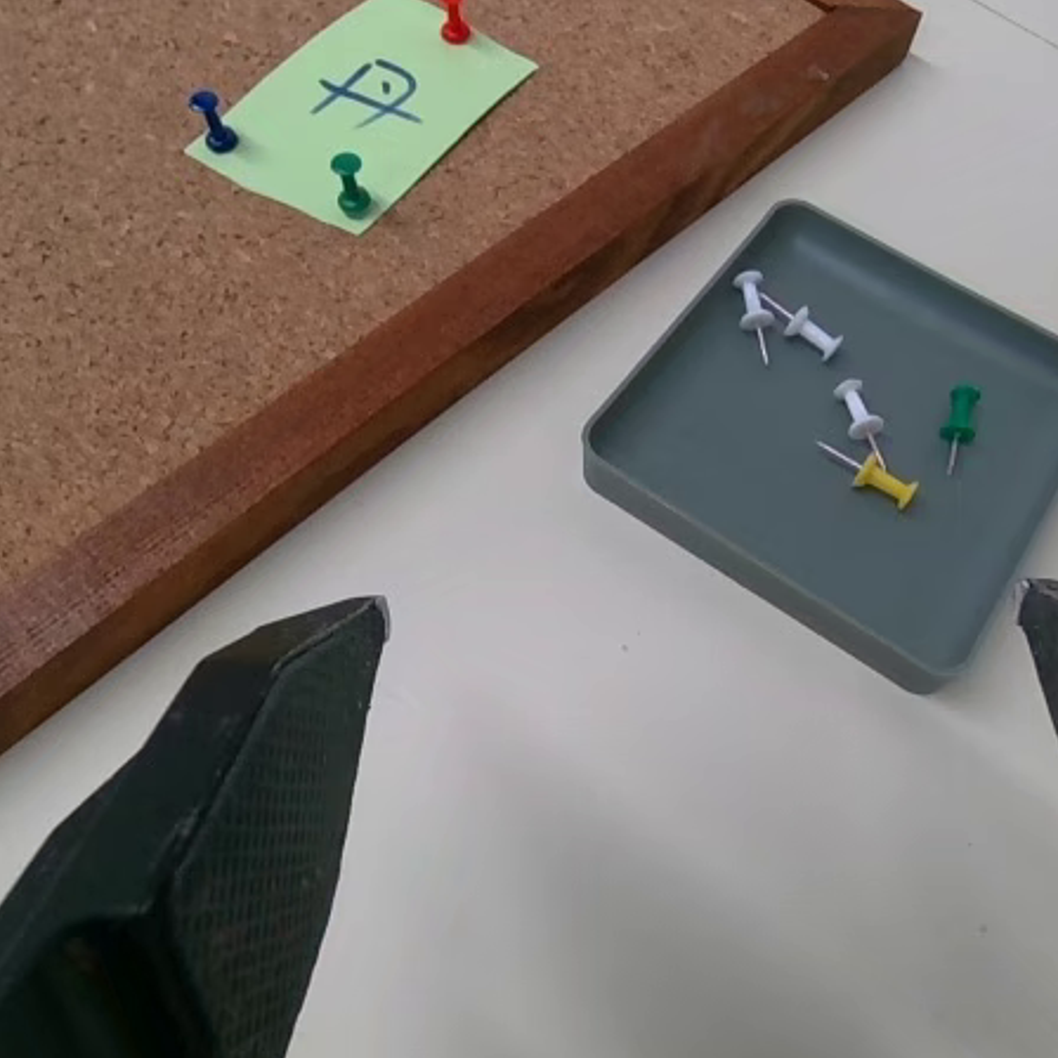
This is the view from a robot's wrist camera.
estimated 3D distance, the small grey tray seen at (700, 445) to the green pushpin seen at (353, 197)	9.9 cm
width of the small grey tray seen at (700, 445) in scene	9.0 cm
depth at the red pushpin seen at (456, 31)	24.1 cm
